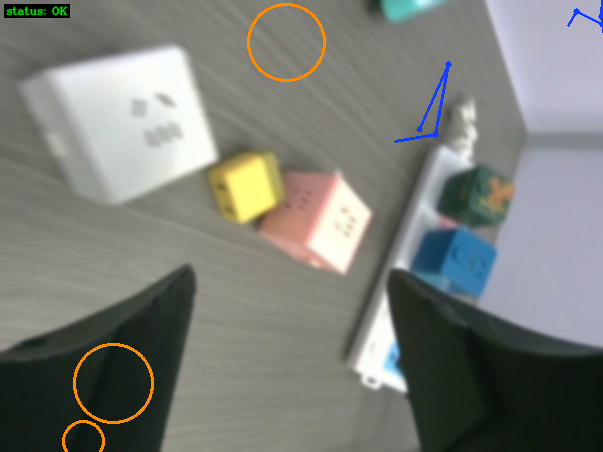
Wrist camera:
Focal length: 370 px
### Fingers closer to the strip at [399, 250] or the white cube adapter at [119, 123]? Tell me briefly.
That's the white cube adapter.

